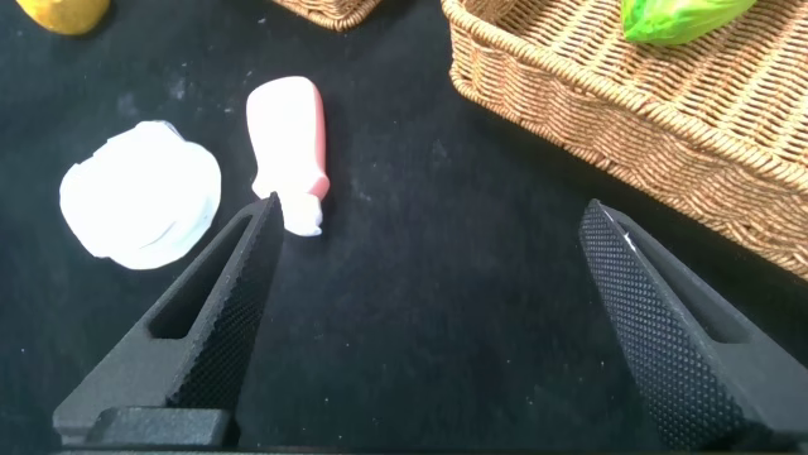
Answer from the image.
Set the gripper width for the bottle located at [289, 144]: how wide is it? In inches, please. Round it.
2 inches
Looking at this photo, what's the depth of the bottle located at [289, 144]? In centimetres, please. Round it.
27 centimetres
